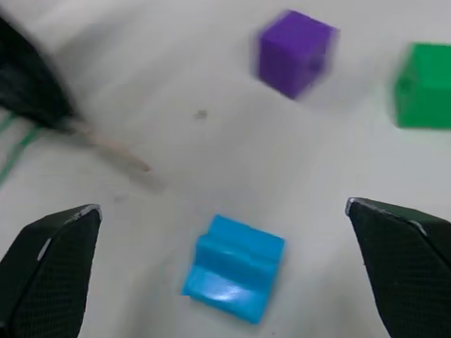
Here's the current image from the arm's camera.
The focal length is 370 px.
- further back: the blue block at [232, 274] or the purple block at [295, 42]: purple block
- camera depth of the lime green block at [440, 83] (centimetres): 15.4
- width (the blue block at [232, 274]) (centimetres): 2.9
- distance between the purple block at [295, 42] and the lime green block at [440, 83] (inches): 2.5
